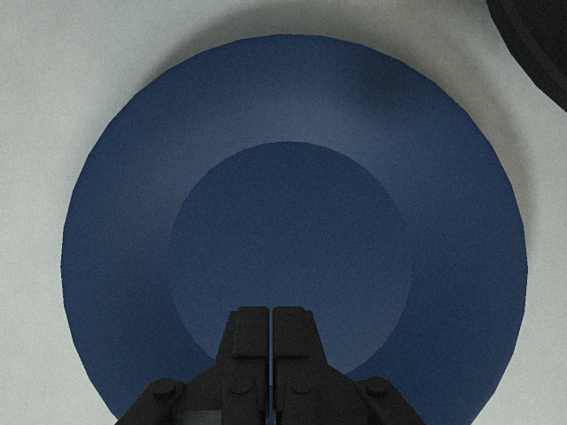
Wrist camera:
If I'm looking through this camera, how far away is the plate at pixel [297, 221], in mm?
The camera is 216 millimeters from the plate at pixel [297, 221].
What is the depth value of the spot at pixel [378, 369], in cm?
Around 21.0 centimeters.
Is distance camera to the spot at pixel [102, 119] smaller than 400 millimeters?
yes
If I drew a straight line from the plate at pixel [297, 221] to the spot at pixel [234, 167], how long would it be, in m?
roughly 0.037 meters
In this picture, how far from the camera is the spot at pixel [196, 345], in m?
Maybe 0.221 meters.
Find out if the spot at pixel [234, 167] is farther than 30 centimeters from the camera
no
